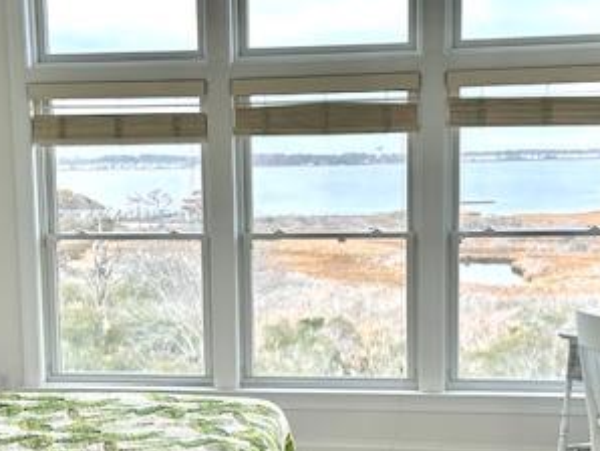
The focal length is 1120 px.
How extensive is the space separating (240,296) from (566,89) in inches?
73.6

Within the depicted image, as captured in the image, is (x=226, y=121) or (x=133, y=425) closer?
(x=133, y=425)

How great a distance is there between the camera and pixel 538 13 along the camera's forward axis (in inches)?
210

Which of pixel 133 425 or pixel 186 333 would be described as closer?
pixel 133 425

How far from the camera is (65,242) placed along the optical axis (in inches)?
228

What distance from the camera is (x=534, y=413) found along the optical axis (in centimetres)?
535

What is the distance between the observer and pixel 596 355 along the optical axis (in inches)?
181

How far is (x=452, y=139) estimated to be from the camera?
5.43 m

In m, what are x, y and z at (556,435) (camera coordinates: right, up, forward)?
(1.23, -1.01, 5.34)

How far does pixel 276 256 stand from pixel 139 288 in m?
0.74

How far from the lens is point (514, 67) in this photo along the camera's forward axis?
530cm

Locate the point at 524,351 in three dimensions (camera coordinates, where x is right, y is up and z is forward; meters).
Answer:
(1.09, -0.62, 5.48)

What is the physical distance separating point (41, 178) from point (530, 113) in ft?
8.10

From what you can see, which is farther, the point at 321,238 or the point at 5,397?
the point at 321,238

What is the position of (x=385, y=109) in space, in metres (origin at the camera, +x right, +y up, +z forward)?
(0.41, 0.55, 5.40)

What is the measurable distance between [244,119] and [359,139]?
57cm

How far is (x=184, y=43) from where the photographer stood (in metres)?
5.62

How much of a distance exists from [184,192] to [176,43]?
74cm

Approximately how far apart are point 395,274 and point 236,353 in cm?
89

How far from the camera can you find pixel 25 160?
5.69m

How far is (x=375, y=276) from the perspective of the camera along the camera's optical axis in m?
5.59
